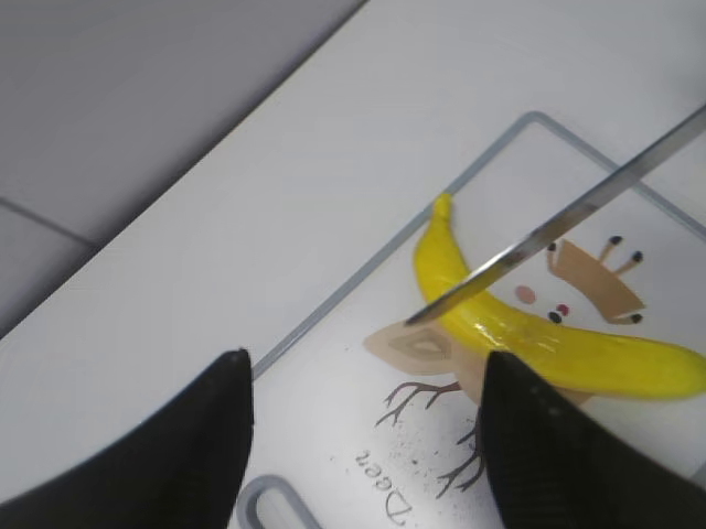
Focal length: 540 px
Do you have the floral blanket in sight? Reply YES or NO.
NO.
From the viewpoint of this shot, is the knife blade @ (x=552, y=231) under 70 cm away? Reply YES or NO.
YES.
